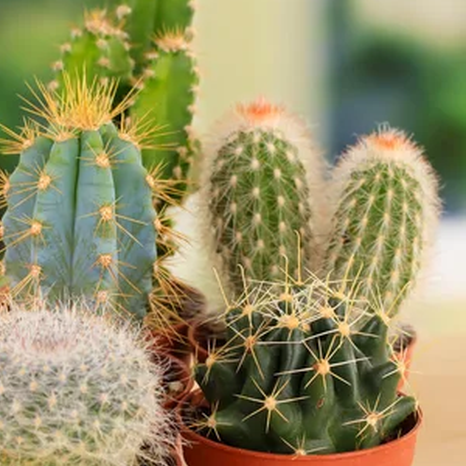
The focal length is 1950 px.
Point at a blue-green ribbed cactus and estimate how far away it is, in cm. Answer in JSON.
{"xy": [75, 207], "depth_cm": 53.3}
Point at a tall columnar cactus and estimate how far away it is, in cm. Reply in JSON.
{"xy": [146, 39], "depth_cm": 62.8}
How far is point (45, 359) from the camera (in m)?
0.454
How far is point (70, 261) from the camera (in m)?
0.533
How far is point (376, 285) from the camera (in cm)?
57.0
